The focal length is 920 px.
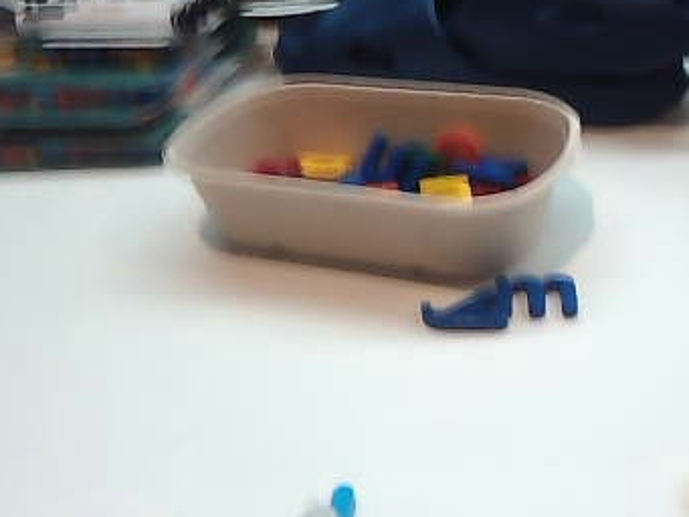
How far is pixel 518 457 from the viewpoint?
307mm

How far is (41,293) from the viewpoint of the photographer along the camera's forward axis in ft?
1.439

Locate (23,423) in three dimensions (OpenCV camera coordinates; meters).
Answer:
(-0.118, 0.061, 0.361)

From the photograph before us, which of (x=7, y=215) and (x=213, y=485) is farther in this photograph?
(x=7, y=215)

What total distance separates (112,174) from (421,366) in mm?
260

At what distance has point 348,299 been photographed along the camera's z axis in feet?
1.313

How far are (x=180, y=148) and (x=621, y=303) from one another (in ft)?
0.707

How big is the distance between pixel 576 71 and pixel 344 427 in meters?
0.260

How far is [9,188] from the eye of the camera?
1.771ft

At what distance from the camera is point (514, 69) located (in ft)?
1.669

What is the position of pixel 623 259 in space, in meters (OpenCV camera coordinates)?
(0.123, 0.001, 0.396)

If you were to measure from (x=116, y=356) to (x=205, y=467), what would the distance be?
0.084 m

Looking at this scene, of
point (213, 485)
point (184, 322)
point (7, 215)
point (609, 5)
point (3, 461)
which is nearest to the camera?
point (213, 485)

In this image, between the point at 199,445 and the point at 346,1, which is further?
the point at 346,1

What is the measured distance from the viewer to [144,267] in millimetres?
445

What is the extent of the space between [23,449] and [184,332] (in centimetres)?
7.7

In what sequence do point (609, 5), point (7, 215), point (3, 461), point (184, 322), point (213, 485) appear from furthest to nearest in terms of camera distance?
point (7, 215), point (609, 5), point (184, 322), point (3, 461), point (213, 485)

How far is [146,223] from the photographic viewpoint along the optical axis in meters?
0.483

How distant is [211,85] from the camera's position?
23.71 inches

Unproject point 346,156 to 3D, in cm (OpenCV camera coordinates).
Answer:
(0.1, -5.5, 49.4)

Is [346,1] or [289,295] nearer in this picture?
[289,295]

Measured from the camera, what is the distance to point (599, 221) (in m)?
0.425

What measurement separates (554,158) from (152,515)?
232mm
